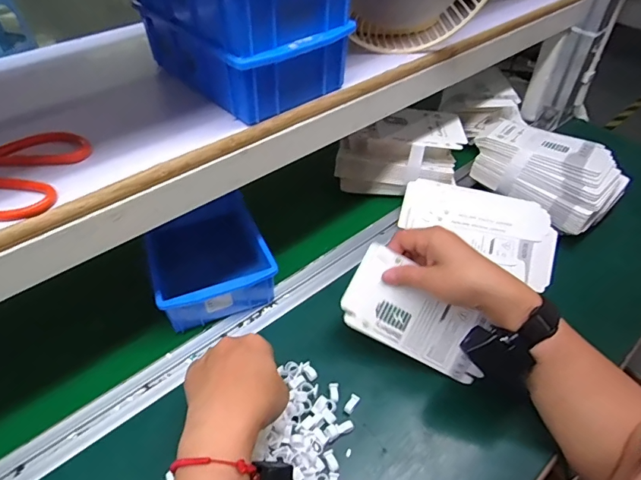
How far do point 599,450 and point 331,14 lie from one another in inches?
17.59

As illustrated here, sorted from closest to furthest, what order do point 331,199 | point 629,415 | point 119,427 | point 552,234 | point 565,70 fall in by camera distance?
point 629,415 < point 119,427 < point 552,234 < point 331,199 < point 565,70

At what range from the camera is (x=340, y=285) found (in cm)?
57.6

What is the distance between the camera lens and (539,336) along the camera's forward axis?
39.9 cm

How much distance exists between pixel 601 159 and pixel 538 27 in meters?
0.276

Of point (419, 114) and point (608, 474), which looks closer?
point (608, 474)

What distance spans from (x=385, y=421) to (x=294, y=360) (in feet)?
0.365

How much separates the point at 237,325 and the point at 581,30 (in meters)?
0.717

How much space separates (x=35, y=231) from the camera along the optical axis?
0.315 metres

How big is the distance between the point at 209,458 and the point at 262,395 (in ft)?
0.187

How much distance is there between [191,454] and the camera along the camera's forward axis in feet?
0.976

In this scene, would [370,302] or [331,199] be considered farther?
[331,199]

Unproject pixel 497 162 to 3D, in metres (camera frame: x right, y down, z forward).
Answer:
(0.255, -0.112, 0.639)

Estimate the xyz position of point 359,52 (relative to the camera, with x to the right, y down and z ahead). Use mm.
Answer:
(45, -215, 509)

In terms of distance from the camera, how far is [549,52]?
0.766m

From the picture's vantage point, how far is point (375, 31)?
53.6cm

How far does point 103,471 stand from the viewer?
401 mm

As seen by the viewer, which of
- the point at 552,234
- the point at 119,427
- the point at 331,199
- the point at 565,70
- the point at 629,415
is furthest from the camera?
the point at 565,70

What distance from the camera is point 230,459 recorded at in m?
0.296

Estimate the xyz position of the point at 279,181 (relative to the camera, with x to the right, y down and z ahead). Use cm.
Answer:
(-6.2, -8.7, 66.7)

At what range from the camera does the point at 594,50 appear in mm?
751

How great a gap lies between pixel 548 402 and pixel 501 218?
257 mm

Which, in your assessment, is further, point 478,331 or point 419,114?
point 419,114
